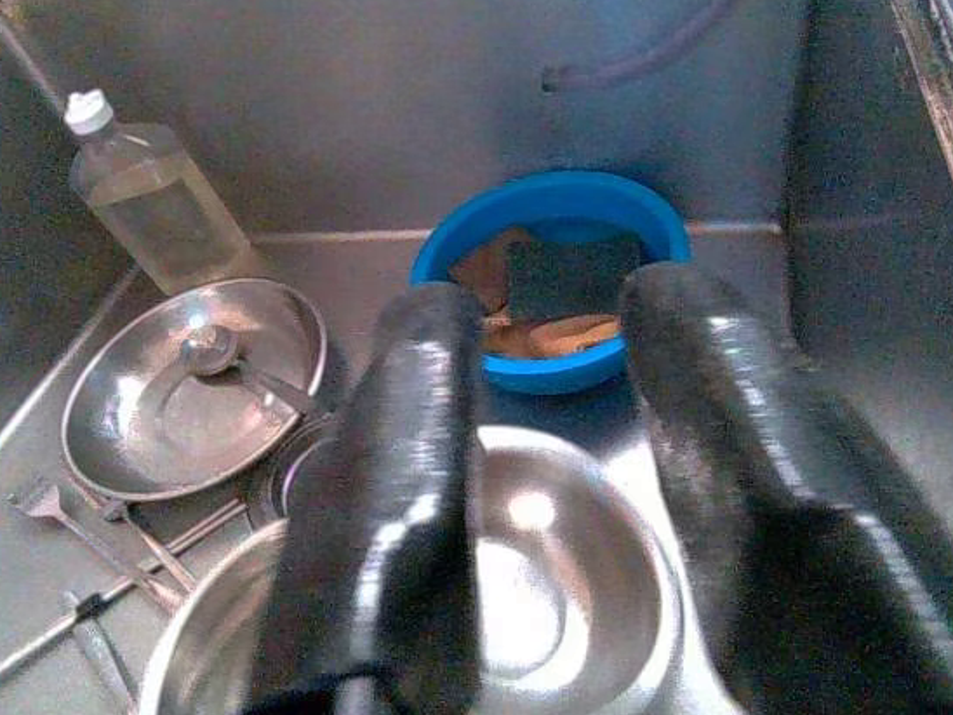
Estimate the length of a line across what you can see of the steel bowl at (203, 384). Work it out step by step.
Physical size ≈ 17.2 cm
Endpoints: (73, 471), (315, 310)
Size in the image = √((315 − 73)² + (471 − 310)²) = 291 px
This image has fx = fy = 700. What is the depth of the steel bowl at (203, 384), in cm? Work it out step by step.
Depth = focal length × physical size ÷ size in the image = 700 × 17.2 ÷ 291 = 41.4 cm
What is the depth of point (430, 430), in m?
0.06
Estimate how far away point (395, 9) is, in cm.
37.8
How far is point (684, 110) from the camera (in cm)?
37.5
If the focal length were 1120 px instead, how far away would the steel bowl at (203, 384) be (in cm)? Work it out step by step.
Depth = focal length × physical size ÷ size in the image = 1120 × 17.2 ÷ 291 = 66.2 cm
